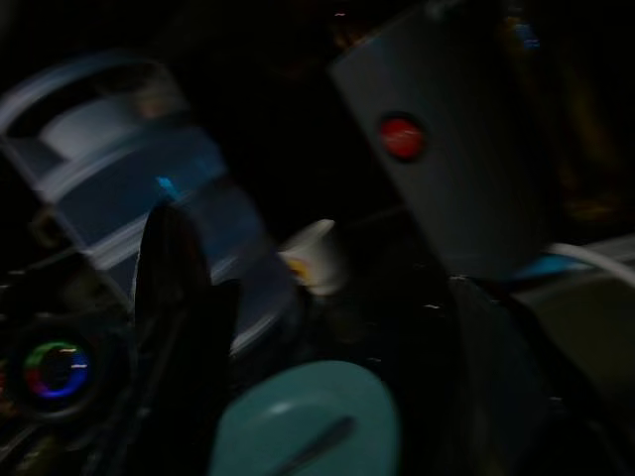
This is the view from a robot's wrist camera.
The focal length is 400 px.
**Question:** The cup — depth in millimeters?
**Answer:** 531

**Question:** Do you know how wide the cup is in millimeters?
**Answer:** 73

